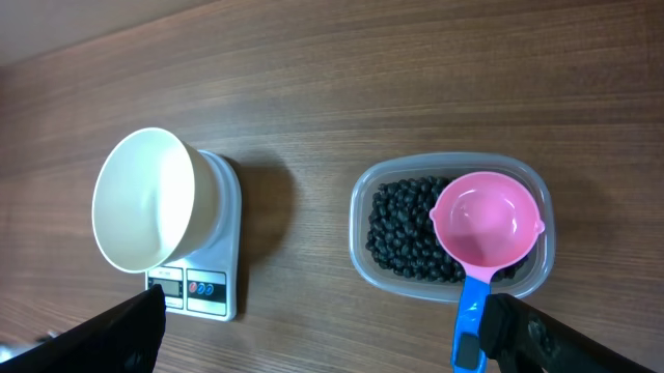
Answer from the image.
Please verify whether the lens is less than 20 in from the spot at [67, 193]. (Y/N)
N
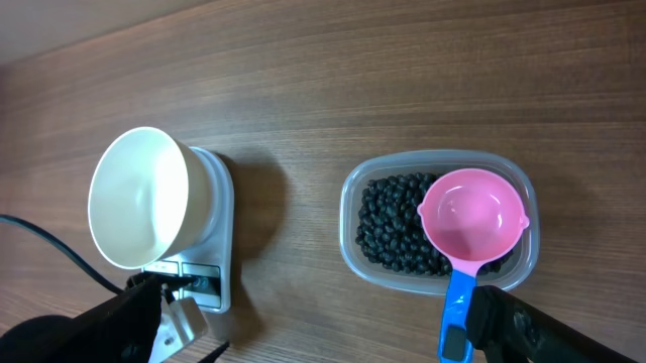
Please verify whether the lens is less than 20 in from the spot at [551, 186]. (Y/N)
Y
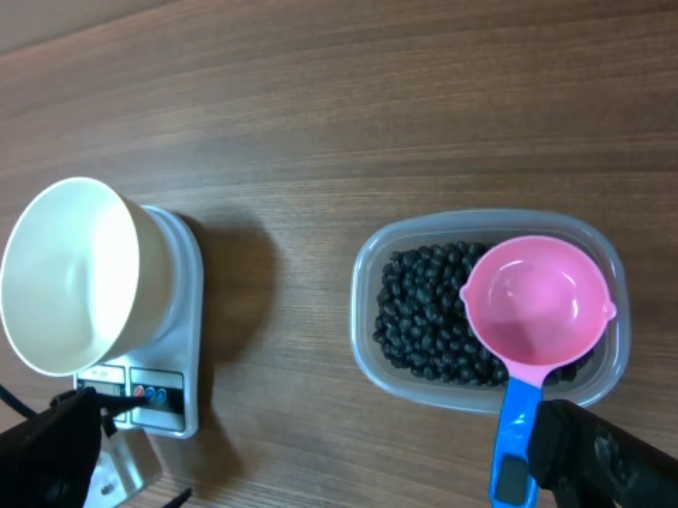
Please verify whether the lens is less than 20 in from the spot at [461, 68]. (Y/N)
Y
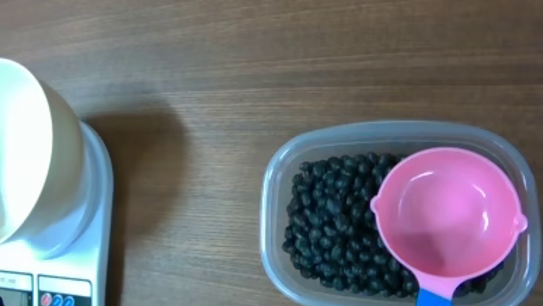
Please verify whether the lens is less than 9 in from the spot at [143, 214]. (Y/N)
N
